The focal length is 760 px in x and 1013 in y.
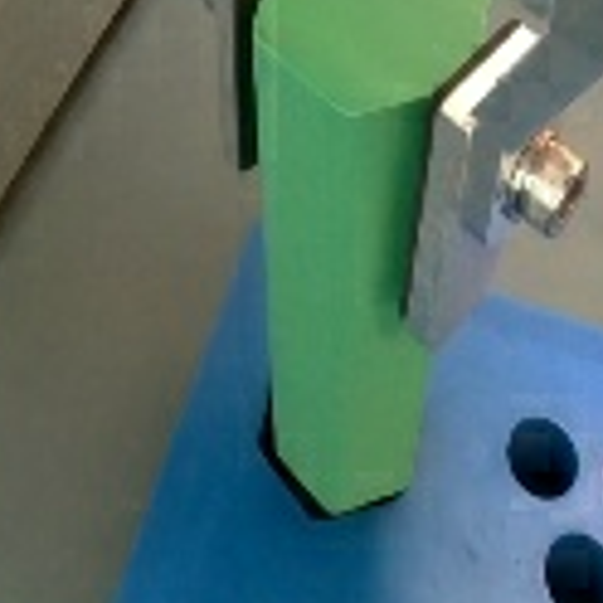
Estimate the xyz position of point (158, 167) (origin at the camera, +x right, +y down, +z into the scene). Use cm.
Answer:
(-6.0, -4.2, 32.4)

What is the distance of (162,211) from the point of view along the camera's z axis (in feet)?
1.023

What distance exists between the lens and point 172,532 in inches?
7.70

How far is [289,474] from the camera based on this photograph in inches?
8.14

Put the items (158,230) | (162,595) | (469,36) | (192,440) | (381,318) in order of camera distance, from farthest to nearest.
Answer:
(158,230), (192,440), (162,595), (381,318), (469,36)

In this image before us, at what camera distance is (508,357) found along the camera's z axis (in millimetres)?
220

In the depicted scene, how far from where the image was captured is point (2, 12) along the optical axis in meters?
0.314

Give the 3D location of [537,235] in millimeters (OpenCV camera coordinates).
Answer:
(95, -20, 307)

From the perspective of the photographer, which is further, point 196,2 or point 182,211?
point 196,2

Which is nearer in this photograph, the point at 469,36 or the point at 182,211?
the point at 469,36

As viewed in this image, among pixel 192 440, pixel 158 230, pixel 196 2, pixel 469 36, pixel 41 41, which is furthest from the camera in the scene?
pixel 196 2

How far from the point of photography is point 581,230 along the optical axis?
1.012ft

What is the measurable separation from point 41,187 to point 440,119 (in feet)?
0.788

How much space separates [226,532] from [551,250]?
0.172 m

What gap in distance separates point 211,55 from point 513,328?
0.190 meters

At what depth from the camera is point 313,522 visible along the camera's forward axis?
0.644ft

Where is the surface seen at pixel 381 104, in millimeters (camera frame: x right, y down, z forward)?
(12, -23, 120)

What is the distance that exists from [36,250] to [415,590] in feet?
0.623

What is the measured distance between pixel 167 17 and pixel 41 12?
0.062 metres

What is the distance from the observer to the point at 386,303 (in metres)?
0.151

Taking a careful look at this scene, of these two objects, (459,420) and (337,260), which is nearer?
(337,260)

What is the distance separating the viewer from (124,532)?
0.248 metres
